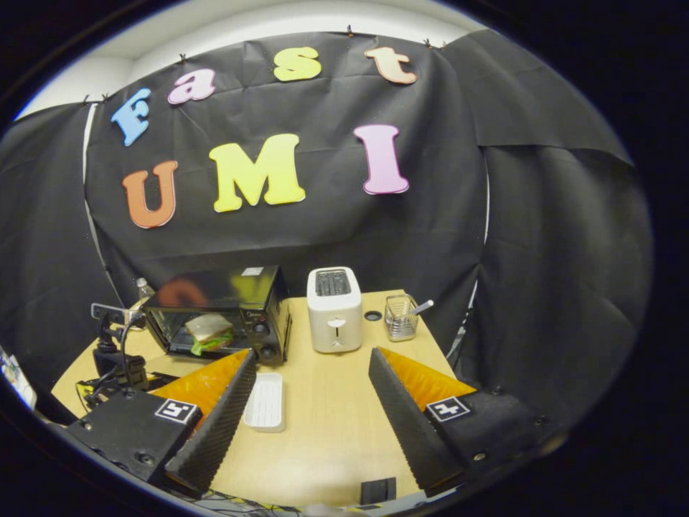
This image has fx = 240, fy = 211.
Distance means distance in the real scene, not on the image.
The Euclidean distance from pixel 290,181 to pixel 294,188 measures 3.4 centimetres.
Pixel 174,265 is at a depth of 79.3 centimetres.
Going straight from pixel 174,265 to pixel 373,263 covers 83.7 centimetres.
